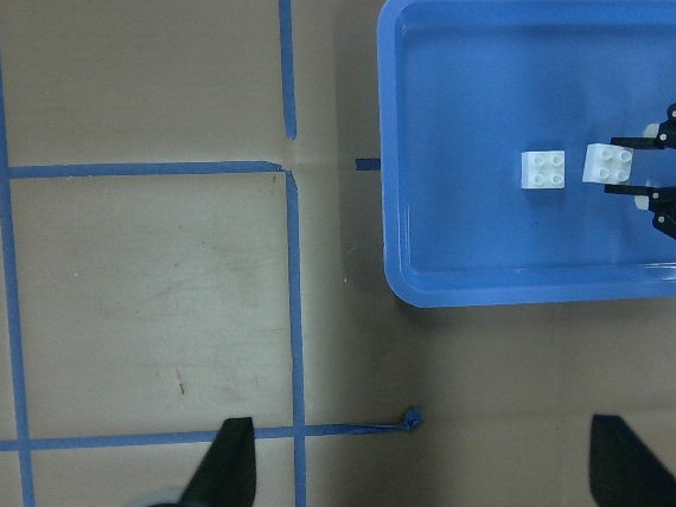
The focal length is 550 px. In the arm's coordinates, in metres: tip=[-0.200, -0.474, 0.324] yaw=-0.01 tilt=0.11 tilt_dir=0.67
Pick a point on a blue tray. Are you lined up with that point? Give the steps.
Blue tray: at (496, 71)
Going straight down, the gripper lands at: (368, 272)
Error right in the picture ~ 0.116 m
Error up in the picture ~ 0.176 m
Picture right, in the arm's axes = (cos(yaw), sin(yaw)) = (cos(-0.01), sin(-0.01)) = (1.000, -0.010)
Picture up, in the arm's axes = (-sin(yaw), cos(yaw)) = (0.010, 1.000)
Move = error right * picture right + error up * picture up = 0.116 * (1.000, -0.010) + 0.176 * (0.010, 1.000) = (0.118, 0.175) m
Target = tip + move = (-0.200, -0.474) + (0.118, 0.175) = (-0.082, -0.299) m
Length of the move = sqrt(0.118**2 + 0.175**2) = 0.211 m
Lined up (within 0.02 m)? 0.211 >= 0.02, so no
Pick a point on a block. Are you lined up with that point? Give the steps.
Block: at (541, 168)
Going straight down, the gripper lands at: (368, 272)
Error right in the picture ~ 0.150 m
Error up in the picture ~ 0.089 m
Picture right, in the arm's axes = (cos(yaw), sin(yaw)) = (cos(-0.01), sin(-0.01)) = (1.000, -0.010)
Picture up, in the arm's axes = (-sin(yaw), cos(yaw)) = (0.010, 1.000)
Move = error right * picture right + error up * picture up = 0.150 * (1.000, -0.010) + 0.089 * (0.010, 1.000) = (0.151, 0.087) m
Target = tip + move = (-0.200, -0.474) + (0.151, 0.087) = (-0.049, -0.387) m
Length of the move = sqrt(0.151**2 + 0.087**2) = 0.174 m
Lined up (within 0.02 m)? 0.174 >= 0.02, so no
